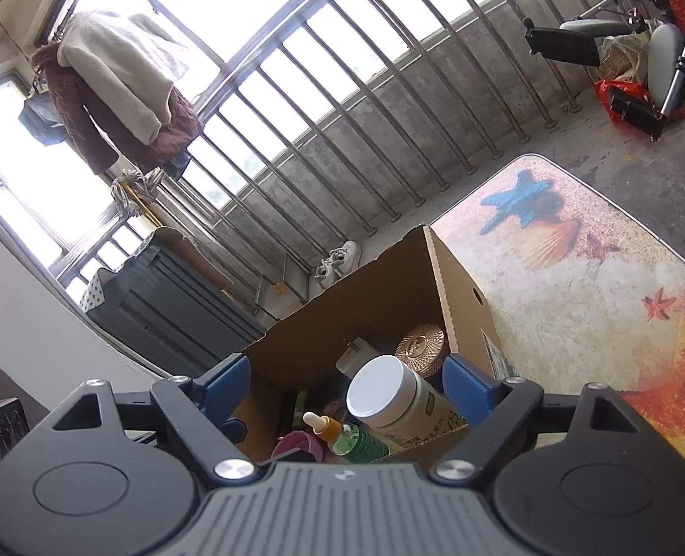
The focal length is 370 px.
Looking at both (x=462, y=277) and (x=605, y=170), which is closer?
(x=462, y=277)

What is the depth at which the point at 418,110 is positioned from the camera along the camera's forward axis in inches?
58.05

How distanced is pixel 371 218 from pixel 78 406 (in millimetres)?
1853

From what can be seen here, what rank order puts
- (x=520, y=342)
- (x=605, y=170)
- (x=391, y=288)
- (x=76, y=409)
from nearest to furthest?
1. (x=76, y=409)
2. (x=520, y=342)
3. (x=391, y=288)
4. (x=605, y=170)

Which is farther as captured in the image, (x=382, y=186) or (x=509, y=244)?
(x=382, y=186)

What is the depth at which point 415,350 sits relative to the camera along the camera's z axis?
338mm

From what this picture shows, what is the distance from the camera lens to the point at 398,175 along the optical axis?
1.69 m

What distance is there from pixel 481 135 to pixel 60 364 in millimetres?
1771

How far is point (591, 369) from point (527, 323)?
0.09 meters

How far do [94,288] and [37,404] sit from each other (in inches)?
17.63

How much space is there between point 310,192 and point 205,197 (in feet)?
2.02

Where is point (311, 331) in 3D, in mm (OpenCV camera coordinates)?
(-36, 62, 431)

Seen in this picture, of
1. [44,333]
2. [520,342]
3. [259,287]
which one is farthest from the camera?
[259,287]

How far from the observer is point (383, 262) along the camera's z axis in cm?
37.0

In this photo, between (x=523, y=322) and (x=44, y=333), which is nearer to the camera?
(x=523, y=322)

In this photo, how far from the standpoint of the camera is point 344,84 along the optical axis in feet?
4.75

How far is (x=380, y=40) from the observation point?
1294mm

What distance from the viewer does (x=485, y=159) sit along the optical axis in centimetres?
153.8

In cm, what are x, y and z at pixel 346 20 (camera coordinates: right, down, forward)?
(1.2, -103.0, 124.9)

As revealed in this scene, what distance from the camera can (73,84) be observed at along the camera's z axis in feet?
3.15

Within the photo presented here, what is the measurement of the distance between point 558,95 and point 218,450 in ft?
5.72

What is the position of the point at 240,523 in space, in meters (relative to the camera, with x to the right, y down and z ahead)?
(-0.014, 0.035, 0.044)

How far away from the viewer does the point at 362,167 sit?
1702 millimetres
